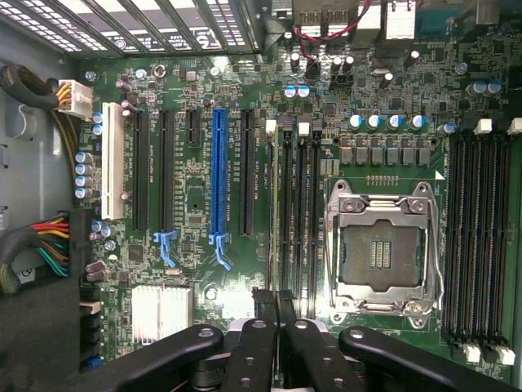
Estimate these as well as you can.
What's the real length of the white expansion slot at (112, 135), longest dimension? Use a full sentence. At full length, the white expansion slot at (112, 135) measures close to 86 mm.
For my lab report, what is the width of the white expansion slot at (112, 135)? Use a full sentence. The width of the white expansion slot at (112, 135) is 15 mm.
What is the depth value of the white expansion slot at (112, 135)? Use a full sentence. The range from the camera to the white expansion slot at (112, 135) is 236 mm.
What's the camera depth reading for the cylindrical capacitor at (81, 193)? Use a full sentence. The depth at the cylindrical capacitor at (81, 193) is 245 mm.
